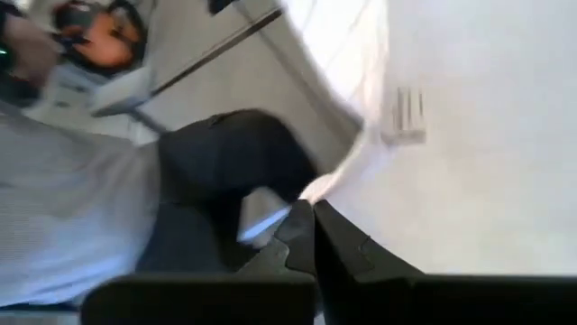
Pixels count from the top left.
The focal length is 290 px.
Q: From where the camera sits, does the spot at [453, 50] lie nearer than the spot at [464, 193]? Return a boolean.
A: false
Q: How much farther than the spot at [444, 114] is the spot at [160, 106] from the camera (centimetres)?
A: 165 cm
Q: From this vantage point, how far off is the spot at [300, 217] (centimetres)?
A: 8 cm
